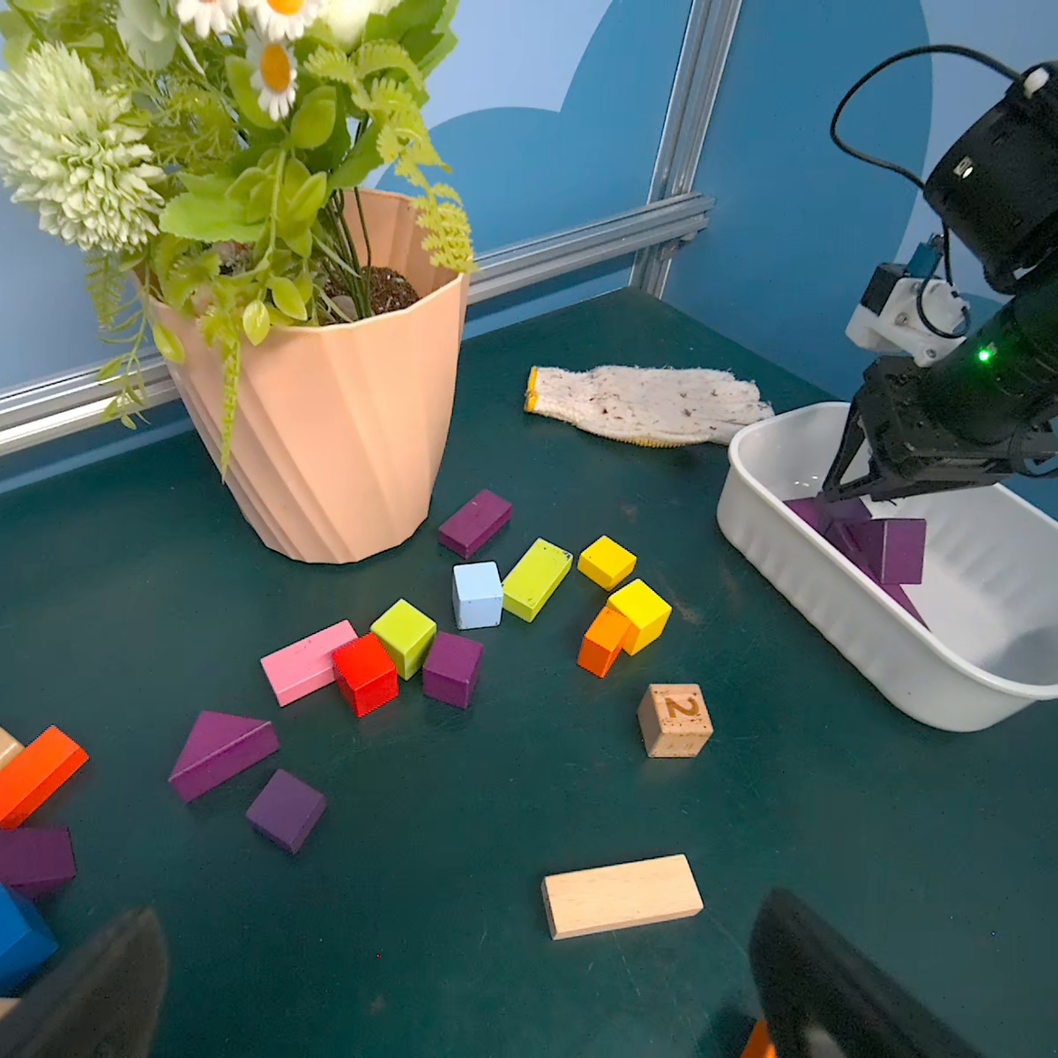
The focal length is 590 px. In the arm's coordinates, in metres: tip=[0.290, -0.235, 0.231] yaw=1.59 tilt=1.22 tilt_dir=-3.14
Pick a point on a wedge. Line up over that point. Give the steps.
Wedge: at (219, 752)
Spot straight below the gripper: below the picture
Offset right in the picture: about -0.115 m
Offset up in the picture: about 0.123 m
Picture right, in the arm's axes = (cos(yaw), sin(yaw)) = (cos(1.59), sin(1.59)) = (-0.019, 1.000)
Picture up, in the arm's axes = (-sin(yaw), cos(yaw)) = (-1.000, -0.019)
Move = offset right * picture right + offset up * picture up = -0.115 * (-0.019, 1.000) + 0.123 * (-1.000, -0.019) = (-0.121, -0.117) m
New position = tip + move = (0.290, -0.235) + (-0.121, -0.117) = (0.169, -0.352) m
Length of the move = sqrt((-0.121)^2 + (-0.117)^2) = 0.168 m
Already lined up (within 0.02 m)? 0.168 >= 0.02, so no
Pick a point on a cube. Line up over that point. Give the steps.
Cube: at (453, 668)
Spot straight below the gripper: below the picture
Offset right in the picture: about 0.008 m
Offset up in the picture: about 0.172 m
Picture right, in the arm's axes = (cos(yaw), sin(yaw)) = (cos(1.59), sin(1.59)) = (-0.019, 1.000)
Picture up, in the arm's axes = (-sin(yaw), cos(yaw)) = (-1.000, -0.019)
Move = offset right * picture right + offset up * picture up = 0.008 * (-0.019, 1.000) + 0.172 * (-1.000, -0.019) = (-0.172, 0.005) m
New position = tip + move = (0.290, -0.235) + (-0.172, 0.005) = (0.118, -0.230) m
Length of the move = sqrt((-0.172)^2 + 0.005^2) = 0.172 m
Already lined up (within 0.02 m)? 0.172 >= 0.02, so no
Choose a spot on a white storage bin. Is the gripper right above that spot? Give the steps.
White storage bin: at (938, 706)
Spot straight below the gripper: below the picture
Offset right in the picture: about 0.294 m
Offset up in the picture: about 0.157 m
Picture right, in the arm's axes = (cos(yaw), sin(yaw)) = (cos(1.59), sin(1.59)) = (-0.019, 1.000)
Picture up, in the arm's axes = (-sin(yaw), cos(yaw)) = (-1.000, -0.019)
Move = offset right * picture right + offset up * picture up = 0.294 * (-0.019, 1.000) + 0.157 * (-1.000, -0.019) = (-0.163, 0.291) m
New position = tip + move = (0.290, -0.235) + (-0.163, 0.291) = (0.127, 0.056) m
Length of the move = sqrt((-0.163)^2 + 0.291^2) = 0.334 m
Lined up (within 0.02 m)? 0.334 >= 0.02, so no
